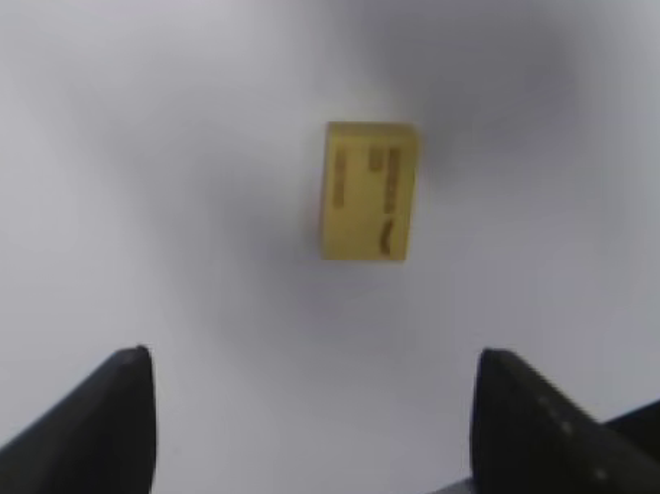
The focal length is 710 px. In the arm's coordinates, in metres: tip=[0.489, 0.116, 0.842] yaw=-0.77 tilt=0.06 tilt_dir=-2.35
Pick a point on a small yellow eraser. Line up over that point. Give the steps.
Small yellow eraser: at (373, 158)
Going straight down, the gripper lands at: (308, 225)
Error right in the picture ~ 0.014 m
Error up in the picture ~ 0.022 m
Picture right, in the arm's axes = (cos(yaw), sin(yaw)) = (cos(-0.77), sin(-0.77)) = (0.718, -0.696)
Picture up, in the arm's axes = (-sin(yaw), cos(yaw)) = (0.696, 0.718)
Move = error right * picture right + error up * picture up = 0.014 * (0.718, -0.696) + 0.022 * (0.696, 0.718) = (0.025, 0.006) m
Target = tip + move = (0.489, 0.116) + (0.025, 0.006) = (0.514, 0.122) m
Distance to move = sqrt(0.025**2 + 0.006**2) = 0.026 m
Lined up before the move (within 0.02 m)? 0.026 >= 0.02, so no
